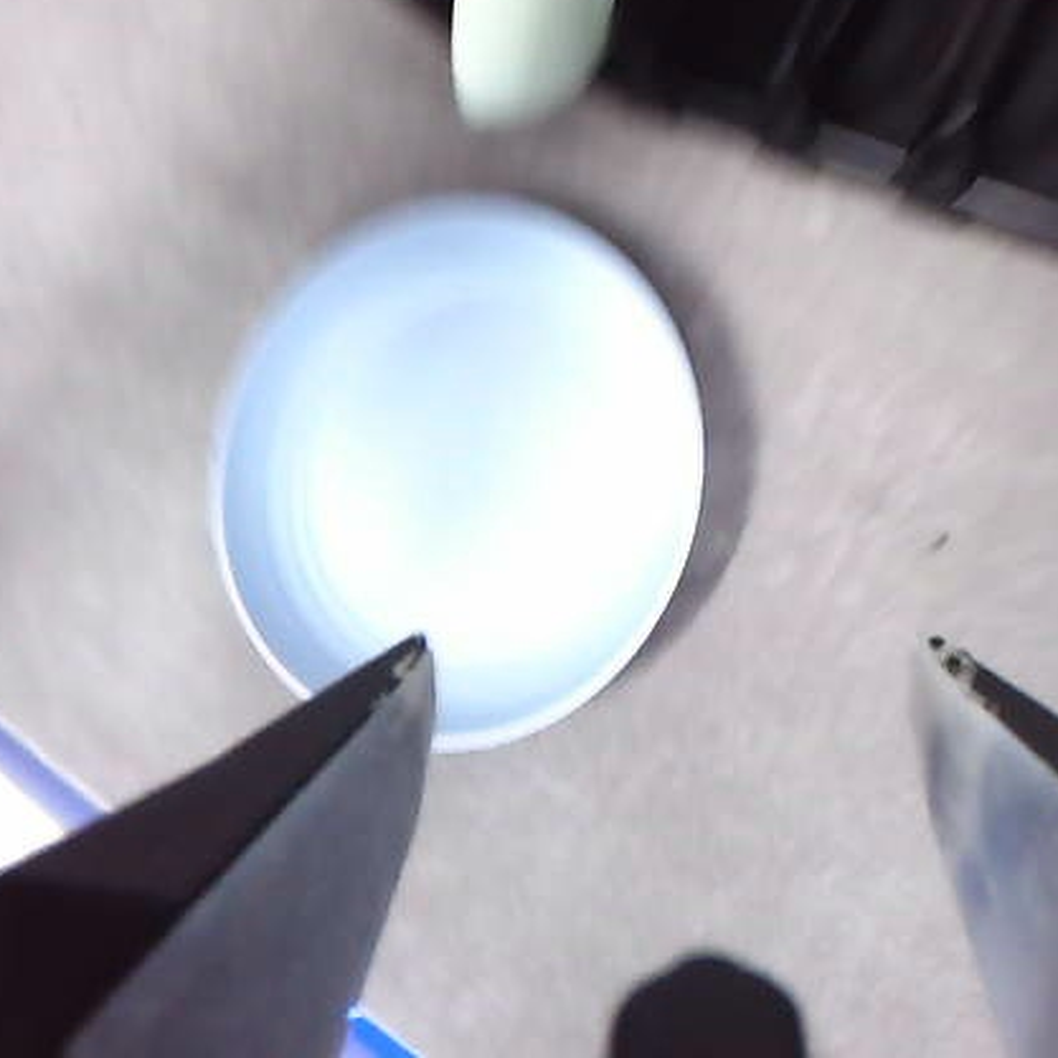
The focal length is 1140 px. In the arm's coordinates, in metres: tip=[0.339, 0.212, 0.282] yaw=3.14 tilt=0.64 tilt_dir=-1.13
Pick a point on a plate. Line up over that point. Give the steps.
Plate: pixel (460, 450)
Going straight down, the gripper lands at: (928, 674)
Gap right in the image ≈ -0.177 m
Gap up in the image ≈ 0.085 m
Image right, in the arm's axes = (cos(yaw), sin(yaw)) = (cos(3.14), sin(3.14)) = (-1.000, 0.002)
Image up, in the arm's axes = (-sin(yaw), cos(yaw)) = (-0.002, -1.000)
Move = gap right × image right + gap up × image up = -0.177 × (-1.000, 0.002) + 0.085 × (-0.002, -1.000) = (0.177, -0.085) m
Target = tip + move = (0.339, 0.212) + (0.177, -0.085) = (0.516, 0.127) m
Length of the move = √(0.177² + (-0.085)²) = 0.196 m
Lined up before moving (within 0.02 m)? 0.196 ≥ 0.02, so no
